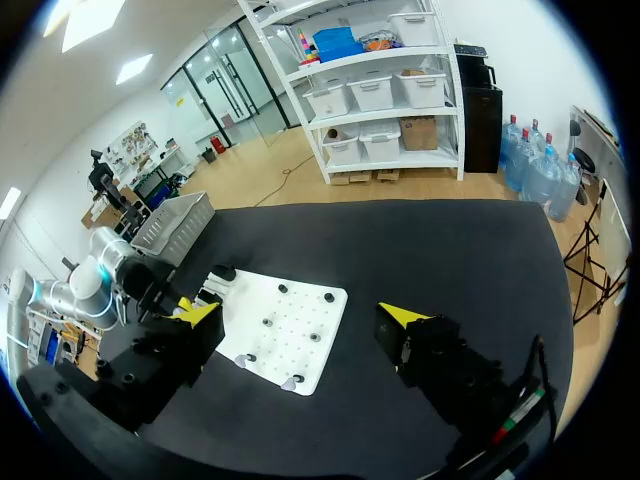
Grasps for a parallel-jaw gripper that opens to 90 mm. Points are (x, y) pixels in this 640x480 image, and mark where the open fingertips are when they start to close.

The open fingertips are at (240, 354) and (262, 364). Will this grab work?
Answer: Yes

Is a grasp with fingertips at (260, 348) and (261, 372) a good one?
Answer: No

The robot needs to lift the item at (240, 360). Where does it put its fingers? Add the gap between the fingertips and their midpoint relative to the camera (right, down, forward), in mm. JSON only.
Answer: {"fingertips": [[248, 350], [249, 373]], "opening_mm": 37, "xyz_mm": [-83, 183, 253]}

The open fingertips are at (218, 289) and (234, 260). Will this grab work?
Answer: Yes

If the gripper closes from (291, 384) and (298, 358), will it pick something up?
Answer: No

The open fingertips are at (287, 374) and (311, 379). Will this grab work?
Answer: Yes

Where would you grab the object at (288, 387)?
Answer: [[285, 379], [310, 386]]

